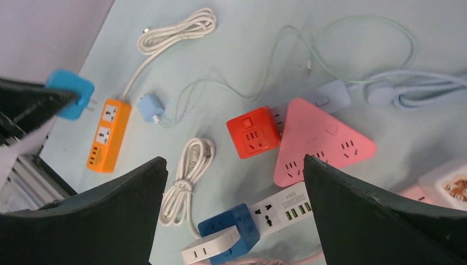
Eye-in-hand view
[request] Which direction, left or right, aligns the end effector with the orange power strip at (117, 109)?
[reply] left
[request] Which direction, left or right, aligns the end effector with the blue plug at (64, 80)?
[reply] left
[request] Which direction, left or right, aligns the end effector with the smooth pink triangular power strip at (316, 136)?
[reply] right
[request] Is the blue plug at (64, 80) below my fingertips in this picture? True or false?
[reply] false
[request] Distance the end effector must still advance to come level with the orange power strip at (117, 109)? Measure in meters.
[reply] approximately 0.281 m
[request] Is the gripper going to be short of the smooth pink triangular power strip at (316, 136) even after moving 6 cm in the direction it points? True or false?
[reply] true
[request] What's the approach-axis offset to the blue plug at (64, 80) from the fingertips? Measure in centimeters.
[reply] approximately 18.3 cm
